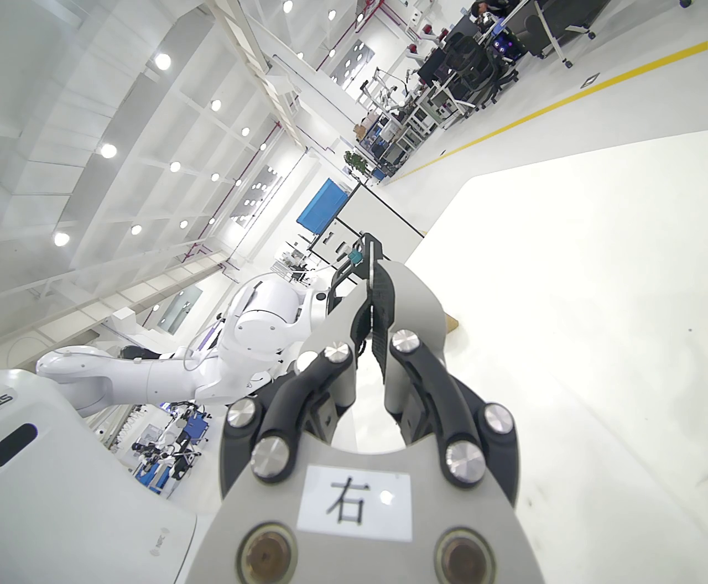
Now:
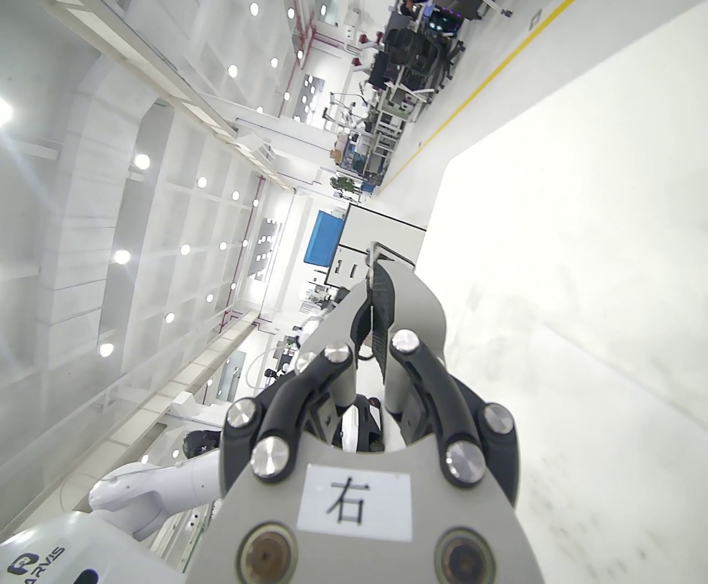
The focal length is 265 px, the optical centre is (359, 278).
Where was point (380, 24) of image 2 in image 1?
[448, 21]
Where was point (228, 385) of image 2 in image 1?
[173, 316]
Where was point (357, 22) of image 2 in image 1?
[426, 10]
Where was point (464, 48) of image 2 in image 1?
[517, 79]
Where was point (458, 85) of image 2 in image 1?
[498, 112]
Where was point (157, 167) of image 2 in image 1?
[176, 72]
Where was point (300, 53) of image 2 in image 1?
[360, 16]
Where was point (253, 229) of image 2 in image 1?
[251, 172]
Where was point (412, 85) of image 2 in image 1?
[456, 93]
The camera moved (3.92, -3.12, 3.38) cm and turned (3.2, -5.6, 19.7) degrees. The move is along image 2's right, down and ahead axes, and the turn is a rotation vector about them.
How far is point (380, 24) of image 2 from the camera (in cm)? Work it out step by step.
In image 1: (448, 21)
Lens distortion: too large to triangulate
Depth ≈ 572.3 cm
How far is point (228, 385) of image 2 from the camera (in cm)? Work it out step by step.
In image 1: (173, 316)
Lens distortion: too large to triangulate
Depth ≈ 633.6 cm
